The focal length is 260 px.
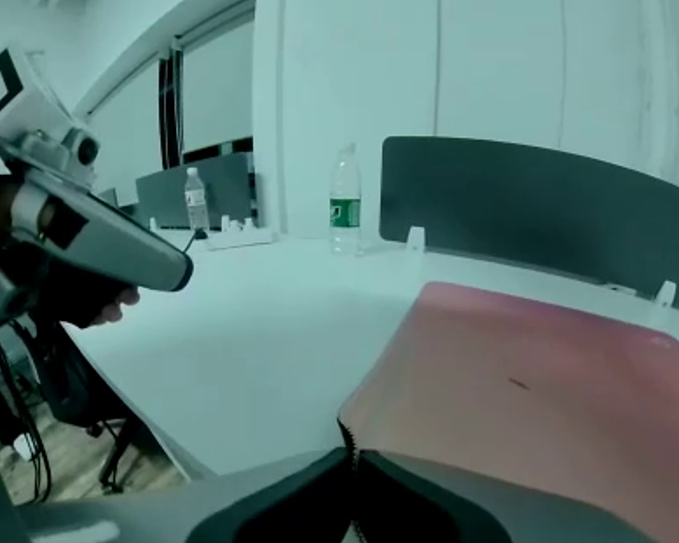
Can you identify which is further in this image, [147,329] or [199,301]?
[199,301]

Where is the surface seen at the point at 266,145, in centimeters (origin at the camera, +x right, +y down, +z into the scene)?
(-23.3, -40.4, 82.2)

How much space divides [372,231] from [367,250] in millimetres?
172

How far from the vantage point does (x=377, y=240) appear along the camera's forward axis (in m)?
0.721

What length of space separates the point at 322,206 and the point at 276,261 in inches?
13.15

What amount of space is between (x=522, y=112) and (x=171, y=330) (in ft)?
2.639

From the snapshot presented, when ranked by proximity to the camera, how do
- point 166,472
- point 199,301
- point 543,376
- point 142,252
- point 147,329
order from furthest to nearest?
point 166,472 → point 199,301 → point 147,329 → point 543,376 → point 142,252

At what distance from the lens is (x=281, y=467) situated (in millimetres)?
80

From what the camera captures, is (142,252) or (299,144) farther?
(299,144)

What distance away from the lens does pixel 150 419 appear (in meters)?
0.162

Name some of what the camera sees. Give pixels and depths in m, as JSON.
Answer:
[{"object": "mat", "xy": [587, 391], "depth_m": 0.166}, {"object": "dark upright panel", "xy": [548, 215], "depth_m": 0.451}]

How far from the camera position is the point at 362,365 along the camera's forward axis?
8.93 inches

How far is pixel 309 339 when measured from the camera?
0.271 m

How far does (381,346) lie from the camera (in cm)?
25.6

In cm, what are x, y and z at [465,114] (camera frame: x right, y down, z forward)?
(29.4, -39.4, 57.6)

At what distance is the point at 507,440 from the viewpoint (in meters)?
0.136

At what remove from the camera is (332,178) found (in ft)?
1.724

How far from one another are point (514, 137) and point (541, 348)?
54.4cm
